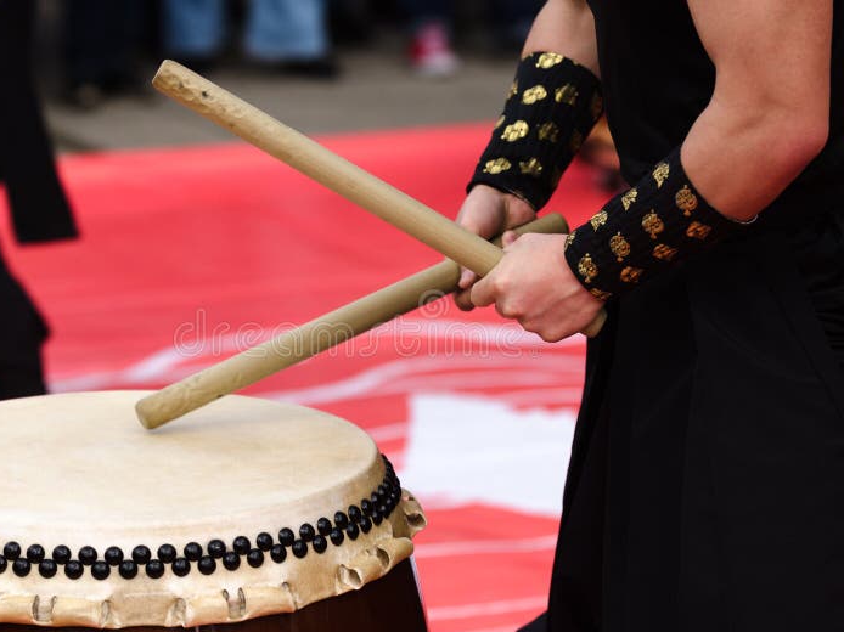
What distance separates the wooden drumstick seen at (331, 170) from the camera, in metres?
Approximately 1.81 m.
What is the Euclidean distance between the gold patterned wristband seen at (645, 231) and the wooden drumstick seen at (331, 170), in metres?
Approximately 0.24 m.
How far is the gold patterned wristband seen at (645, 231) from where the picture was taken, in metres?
Approximately 1.75 m.
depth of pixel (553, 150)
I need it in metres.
Approximately 1.99 m.
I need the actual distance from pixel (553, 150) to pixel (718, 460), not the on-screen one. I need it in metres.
Approximately 0.35 m.
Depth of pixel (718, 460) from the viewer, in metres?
Approximately 1.77 m.
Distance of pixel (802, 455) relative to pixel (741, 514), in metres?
Approximately 0.06 m.
